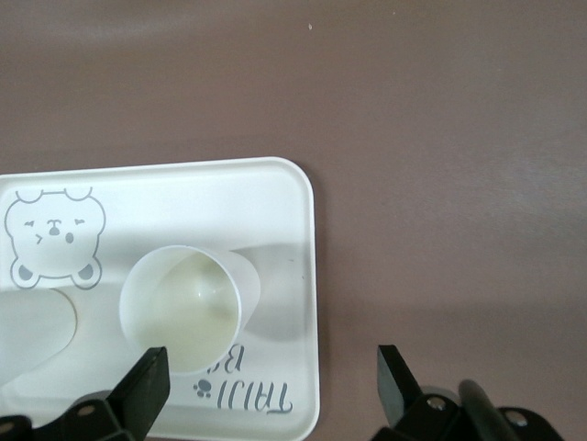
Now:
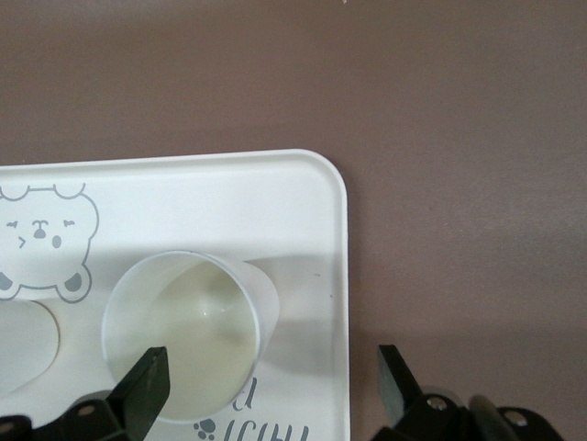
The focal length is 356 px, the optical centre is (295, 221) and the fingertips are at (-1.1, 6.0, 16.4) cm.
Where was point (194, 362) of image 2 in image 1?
[192, 333]
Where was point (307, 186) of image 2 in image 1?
[281, 187]
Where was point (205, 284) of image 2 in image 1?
[199, 269]
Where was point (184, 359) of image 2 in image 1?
[183, 332]
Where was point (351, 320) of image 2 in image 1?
[319, 297]
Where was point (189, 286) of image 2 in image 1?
[186, 272]
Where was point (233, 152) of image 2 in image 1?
[218, 160]
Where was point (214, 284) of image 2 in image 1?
[206, 269]
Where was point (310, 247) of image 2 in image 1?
[284, 237]
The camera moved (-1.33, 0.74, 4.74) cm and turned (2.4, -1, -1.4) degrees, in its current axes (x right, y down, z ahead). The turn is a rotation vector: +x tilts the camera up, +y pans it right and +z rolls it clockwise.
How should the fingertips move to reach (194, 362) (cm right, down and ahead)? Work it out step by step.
Match in image 1: (192, 333)
Lens distortion: small
Without the rotation = (192, 333) rotated by (-2.4, 1, 1.4) degrees = (194, 346)
Disparity in y = 346 - 362 = -16 px
Pixels from centre = 346 - 221 = 125 px
Depth = (focal length * move down - pixels from centre * move ahead) / disparity = (356 * 0.74 - 125 * 4.74) / (-16) = (263.44 - 592.5) / (-16) = -329.06 / (-16) = 20.6 cm
Right of the camera = (x - centre x) * depth / focal length = (194 - 295) * 20.6 / 356 = -5.8 cm
Down from the camera = (y - centre y) * depth / focal length = (362 - 221) * 20.6 / 356 = 8.2 cm
Offset = (right, down, depth) - fingertips = (-5.8, 8.2, 20.6) - (-1.1, 6.0, 16.4) = (-4.7, 2.2, 4.2) cm
Is that point where the fingertips would close? no
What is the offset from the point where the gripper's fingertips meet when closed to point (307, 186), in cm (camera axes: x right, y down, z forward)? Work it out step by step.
Match in image 1: (281, 187)
Lens distortion: small
Without the rotation = (281, 187) rotated by (-2.4, 1, 1.4) degrees = (288, 202)
Disparity in x = 288 - 307 = -19 px
Pixels from centre = 288 - 295 = -7 px
Depth = (focal length * move right - pixels from centre * move ahead) / disparity = (356 * (-1.33) - (-7) * 4.74) / (-19) = (-473.48 - (-33.18)) / (-19) = -440.3 / (-19) = 23.2 cm
Right of the camera = (x - centre x) * depth / focal length = (307 - 295) * 23.2 / 356 = 0.8 cm
Down from the camera = (y - centre y) * depth / focal length = (186 - 221) * 23.2 / 356 = -2.3 cm
Offset = (right, down, depth) - fingertips = (0.8, -2.3, 23.2) - (-1.1, 6.0, 16.4) = (1.9, -8.3, 6.8) cm
Is that point where the fingertips would close? no
